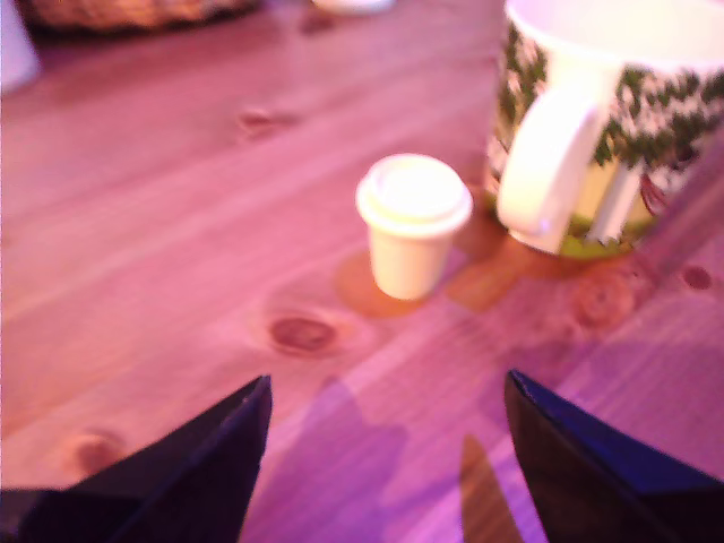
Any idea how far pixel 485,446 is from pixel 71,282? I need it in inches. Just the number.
6.0

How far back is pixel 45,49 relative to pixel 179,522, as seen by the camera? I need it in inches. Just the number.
9.1

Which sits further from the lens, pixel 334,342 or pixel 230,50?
pixel 230,50

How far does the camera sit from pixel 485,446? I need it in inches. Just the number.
5.9

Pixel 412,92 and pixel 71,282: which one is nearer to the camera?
pixel 71,282

